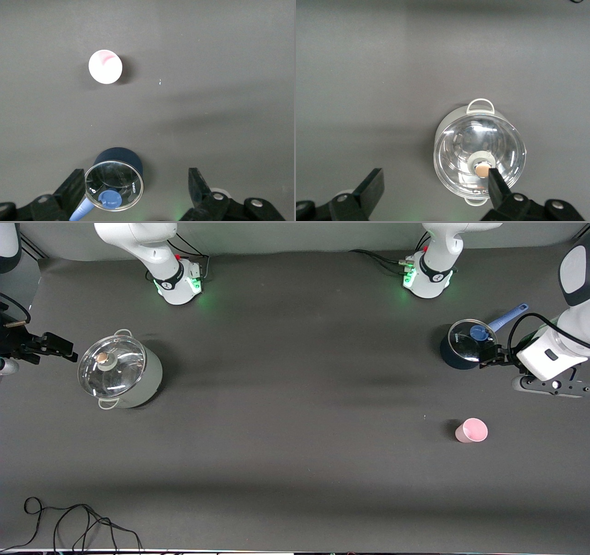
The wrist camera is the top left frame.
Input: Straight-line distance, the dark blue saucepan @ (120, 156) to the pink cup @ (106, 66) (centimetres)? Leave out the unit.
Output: 24.8
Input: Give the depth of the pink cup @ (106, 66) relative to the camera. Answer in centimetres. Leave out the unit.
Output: 46.3
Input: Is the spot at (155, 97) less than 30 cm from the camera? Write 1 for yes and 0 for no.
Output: 0
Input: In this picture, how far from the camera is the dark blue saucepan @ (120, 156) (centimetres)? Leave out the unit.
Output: 50.7
